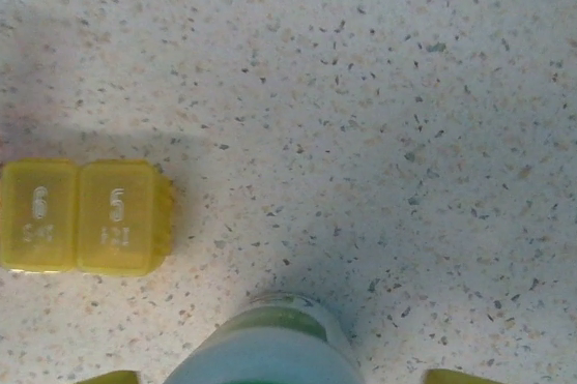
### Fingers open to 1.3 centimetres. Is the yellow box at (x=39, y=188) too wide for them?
yes

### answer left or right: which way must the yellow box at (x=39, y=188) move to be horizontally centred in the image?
right

